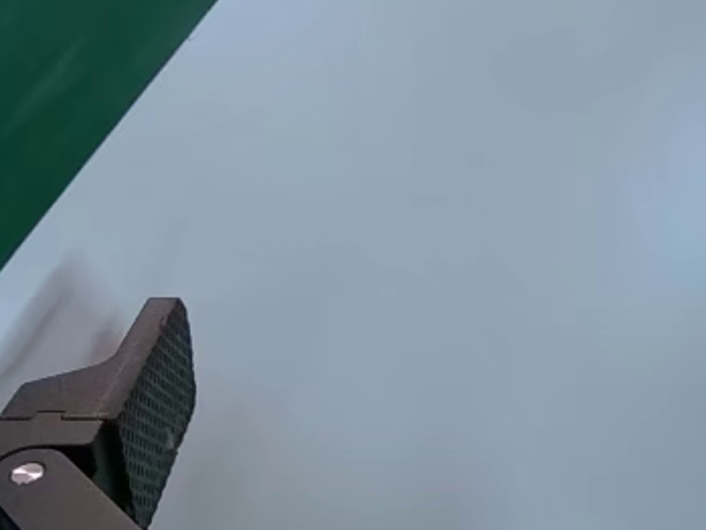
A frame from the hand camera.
The estimated depth of the spot at pixel (431, 130) from the camera is four hundred eighty-one millimetres.
Measured from the camera, the spot at pixel (439, 61) is four hundred ninety-eight millimetres away.
Measured from the camera, the spot at pixel (350, 124) is four hundred seventy-eight millimetres away.
The scene depth at the spot at pixel (387, 134) is four hundred seventy-seven millimetres.
